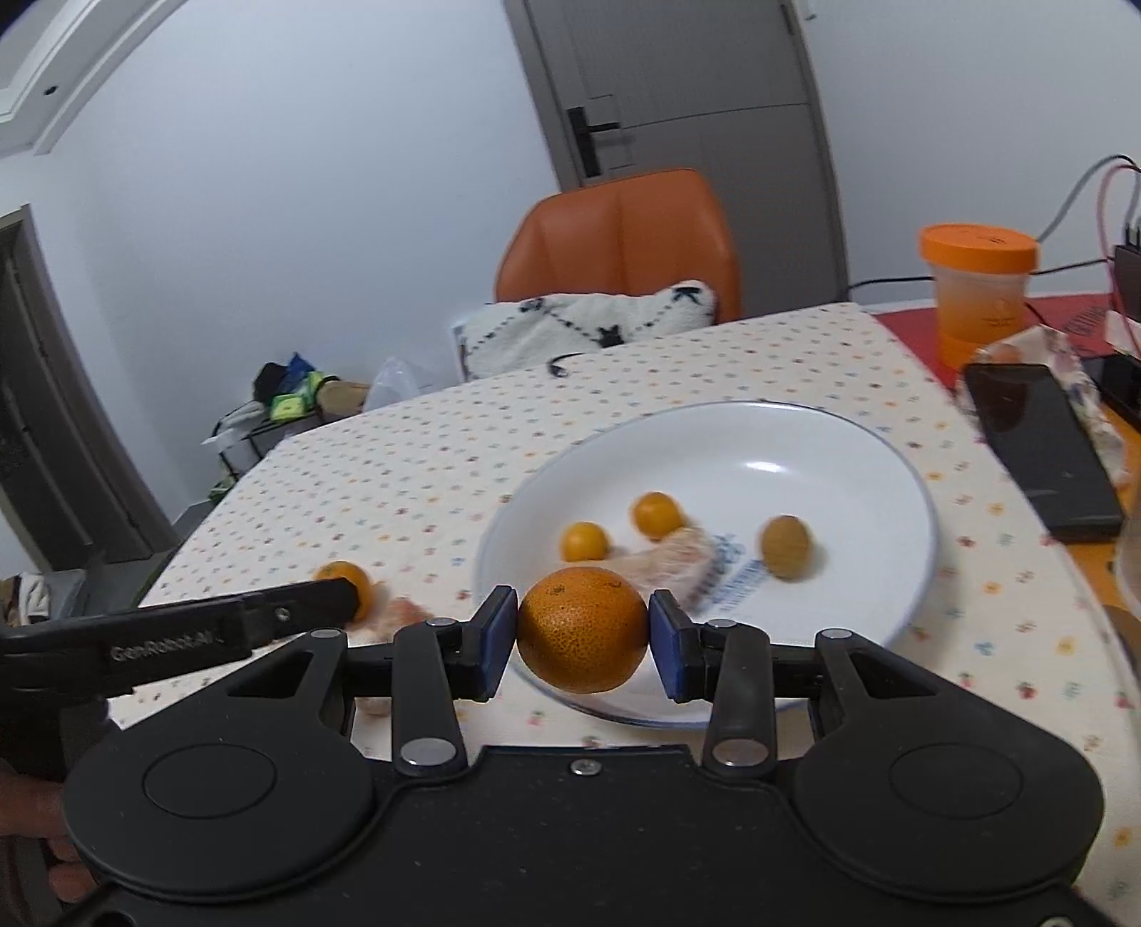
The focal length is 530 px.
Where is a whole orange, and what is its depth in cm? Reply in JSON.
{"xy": [584, 625], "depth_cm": 11.8}
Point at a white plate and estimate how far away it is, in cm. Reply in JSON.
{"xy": [739, 465], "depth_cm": 29.1}
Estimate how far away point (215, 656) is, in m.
0.121
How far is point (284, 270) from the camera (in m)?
1.671
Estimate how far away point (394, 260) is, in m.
1.662
